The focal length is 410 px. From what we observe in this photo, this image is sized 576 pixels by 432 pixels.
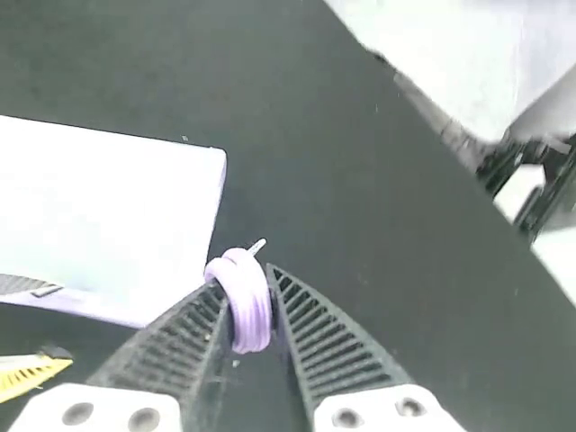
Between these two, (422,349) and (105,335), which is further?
(422,349)

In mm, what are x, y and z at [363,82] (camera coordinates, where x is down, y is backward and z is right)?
(-135, -425, 83)

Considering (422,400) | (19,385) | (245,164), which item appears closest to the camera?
(422,400)

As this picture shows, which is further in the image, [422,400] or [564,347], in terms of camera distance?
[564,347]

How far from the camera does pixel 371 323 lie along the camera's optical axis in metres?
0.368

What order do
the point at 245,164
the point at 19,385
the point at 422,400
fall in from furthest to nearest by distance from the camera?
the point at 245,164 > the point at 19,385 > the point at 422,400

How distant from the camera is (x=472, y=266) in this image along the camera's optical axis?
0.414 metres

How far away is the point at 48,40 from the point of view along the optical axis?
0.340 meters

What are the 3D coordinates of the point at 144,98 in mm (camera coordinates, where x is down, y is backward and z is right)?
(-98, -353, -120)

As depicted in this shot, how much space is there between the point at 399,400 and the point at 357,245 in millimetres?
310

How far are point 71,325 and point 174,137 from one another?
16.8 cm

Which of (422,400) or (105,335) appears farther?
(105,335)

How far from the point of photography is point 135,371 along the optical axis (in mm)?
85

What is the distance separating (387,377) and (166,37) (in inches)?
14.54

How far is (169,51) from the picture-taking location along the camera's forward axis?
370mm

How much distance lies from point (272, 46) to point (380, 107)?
0.414 feet

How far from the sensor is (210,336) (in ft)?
0.326

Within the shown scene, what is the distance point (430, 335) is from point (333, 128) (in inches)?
8.57

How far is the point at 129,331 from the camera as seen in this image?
30.9 centimetres

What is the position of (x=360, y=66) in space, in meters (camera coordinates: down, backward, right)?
(-0.153, -0.428, 0.080)

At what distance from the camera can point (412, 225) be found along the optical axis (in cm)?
40.4

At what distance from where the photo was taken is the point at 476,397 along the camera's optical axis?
0.383m

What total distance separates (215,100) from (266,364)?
23.5 centimetres
